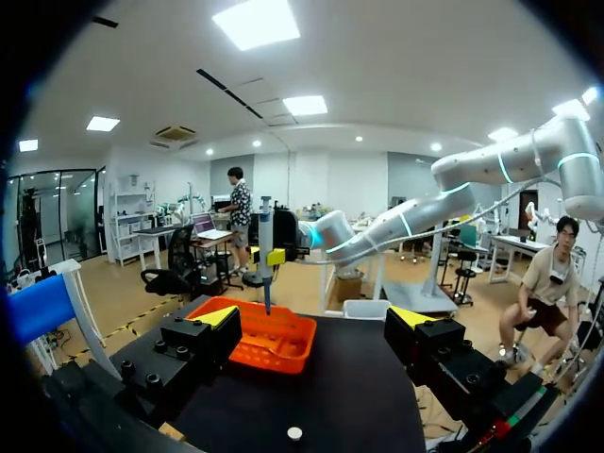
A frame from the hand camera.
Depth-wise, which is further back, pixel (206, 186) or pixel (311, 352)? pixel (206, 186)
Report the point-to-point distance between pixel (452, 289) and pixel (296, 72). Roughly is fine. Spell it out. three hundred forty-seven centimetres
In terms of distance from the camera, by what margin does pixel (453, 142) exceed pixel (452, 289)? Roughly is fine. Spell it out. seventy-four centimetres
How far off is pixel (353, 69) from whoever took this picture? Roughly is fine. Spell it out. one hundred sixty-one centimetres
